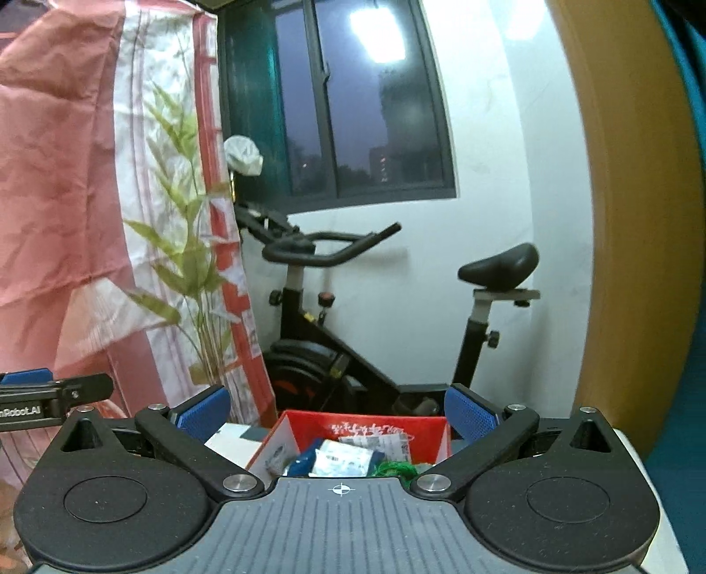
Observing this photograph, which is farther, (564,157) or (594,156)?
(564,157)

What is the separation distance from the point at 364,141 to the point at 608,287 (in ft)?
3.576

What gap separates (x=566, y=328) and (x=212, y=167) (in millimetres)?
1042

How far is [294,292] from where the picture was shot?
105.3 centimetres

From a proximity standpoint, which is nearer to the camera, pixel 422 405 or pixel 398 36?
pixel 422 405

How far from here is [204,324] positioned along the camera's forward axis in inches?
30.33

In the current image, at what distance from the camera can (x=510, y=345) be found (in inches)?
45.84

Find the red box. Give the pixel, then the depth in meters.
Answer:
(376, 425), 0.565 meters

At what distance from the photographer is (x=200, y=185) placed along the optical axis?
0.740 m

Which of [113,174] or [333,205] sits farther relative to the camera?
[333,205]

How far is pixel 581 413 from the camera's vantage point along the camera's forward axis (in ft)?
0.238

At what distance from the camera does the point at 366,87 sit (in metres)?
1.164

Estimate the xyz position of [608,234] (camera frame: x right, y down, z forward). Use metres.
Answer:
(0.506, -0.138, 0.451)

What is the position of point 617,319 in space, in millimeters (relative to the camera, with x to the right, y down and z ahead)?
(556, 22, 481)

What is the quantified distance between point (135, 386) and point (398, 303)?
3.157 ft

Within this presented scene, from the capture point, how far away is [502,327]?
1158 millimetres

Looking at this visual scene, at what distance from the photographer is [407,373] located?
1.316 metres

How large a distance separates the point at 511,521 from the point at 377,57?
1542 millimetres
